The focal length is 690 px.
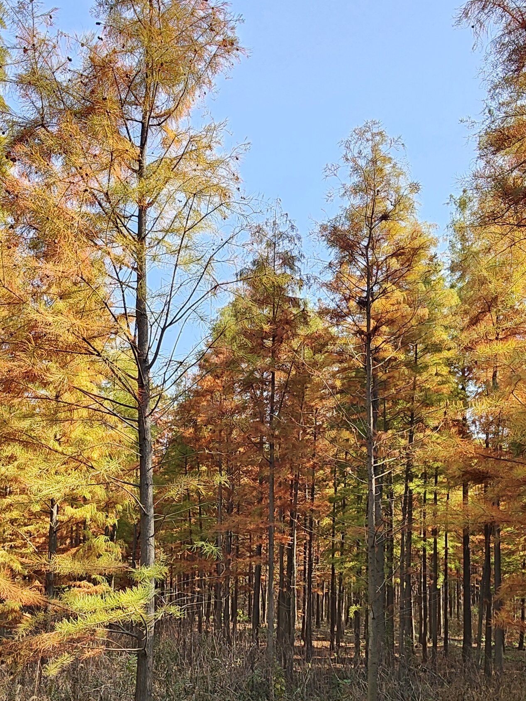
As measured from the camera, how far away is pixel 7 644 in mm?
6158

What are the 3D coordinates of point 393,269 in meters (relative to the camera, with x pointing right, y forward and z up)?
(1.82, 10.66, 1.04)

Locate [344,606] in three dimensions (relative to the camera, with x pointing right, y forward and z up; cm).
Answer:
(384, 3156, -1221)

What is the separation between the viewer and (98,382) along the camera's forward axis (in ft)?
26.1

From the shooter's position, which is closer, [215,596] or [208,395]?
[208,395]

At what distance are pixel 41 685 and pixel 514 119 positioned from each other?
30.7ft

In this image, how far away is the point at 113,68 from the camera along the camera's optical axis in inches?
279

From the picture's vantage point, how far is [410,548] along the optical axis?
17691 millimetres

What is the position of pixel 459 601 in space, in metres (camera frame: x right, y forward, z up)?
(8.79, 30.32, -11.39)

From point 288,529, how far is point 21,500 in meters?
6.61

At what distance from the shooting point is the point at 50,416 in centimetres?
709

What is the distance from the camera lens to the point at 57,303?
6.61m

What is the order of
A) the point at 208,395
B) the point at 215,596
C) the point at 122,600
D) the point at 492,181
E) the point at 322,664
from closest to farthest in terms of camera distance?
the point at 122,600
the point at 492,181
the point at 208,395
the point at 322,664
the point at 215,596

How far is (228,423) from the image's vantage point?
13908 millimetres

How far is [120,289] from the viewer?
6928mm

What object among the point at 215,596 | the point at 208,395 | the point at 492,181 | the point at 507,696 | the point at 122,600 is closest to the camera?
the point at 122,600

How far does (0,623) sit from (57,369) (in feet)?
36.2

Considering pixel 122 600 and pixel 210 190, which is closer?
pixel 122 600

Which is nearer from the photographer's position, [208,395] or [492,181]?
[492,181]

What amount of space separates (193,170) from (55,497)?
4086 millimetres

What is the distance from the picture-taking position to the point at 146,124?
7249 mm

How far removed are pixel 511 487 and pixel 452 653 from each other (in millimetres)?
12234

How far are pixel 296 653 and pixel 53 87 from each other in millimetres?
17042
